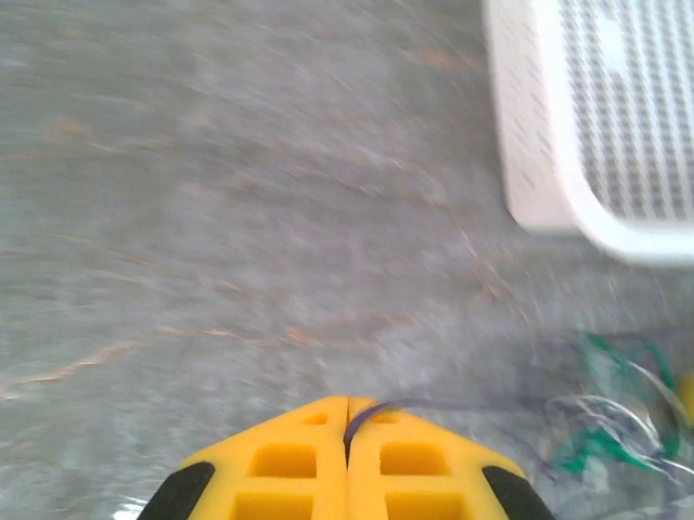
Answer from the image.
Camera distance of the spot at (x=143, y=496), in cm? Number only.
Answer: 22.1
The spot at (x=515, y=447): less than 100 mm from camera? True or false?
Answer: false
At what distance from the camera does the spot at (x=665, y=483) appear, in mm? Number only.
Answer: 262
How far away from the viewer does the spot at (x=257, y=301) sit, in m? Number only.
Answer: 0.246
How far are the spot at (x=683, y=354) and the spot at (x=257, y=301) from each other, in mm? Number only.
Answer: 279
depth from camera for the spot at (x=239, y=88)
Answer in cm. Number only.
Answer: 26.7
